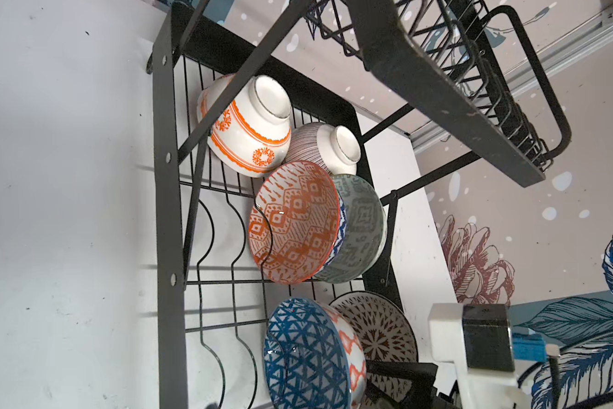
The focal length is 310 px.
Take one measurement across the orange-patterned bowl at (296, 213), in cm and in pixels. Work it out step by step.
True size ≈ 11.9 cm
Edges: (274, 281), (315, 163)
Size in the image = √((315 − 274)² + (281 − 163)²) = 125 px
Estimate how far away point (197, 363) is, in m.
0.276
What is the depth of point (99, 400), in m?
0.223
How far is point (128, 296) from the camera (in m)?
0.255
